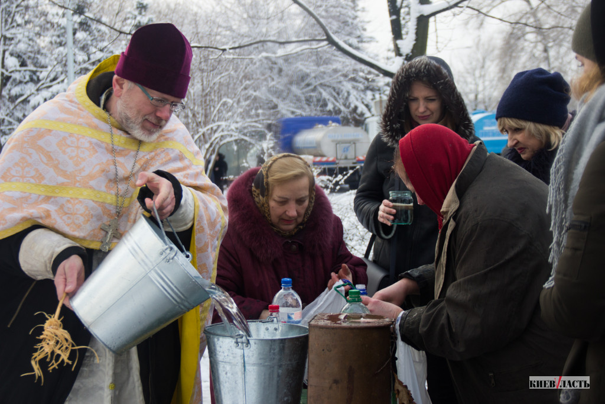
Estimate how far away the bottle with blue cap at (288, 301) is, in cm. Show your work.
Opposite edges: (281, 279), (301, 322)
Actual size ≈ 23.3 cm
Apparent size = sqrt((301 - 281)^2 + (322 - 279)^2) = 47 px
Focal length ≈ 530 px
Depth = focal length * actual size / apparent size = 530 * 23.3 / 47 = 262.7 cm
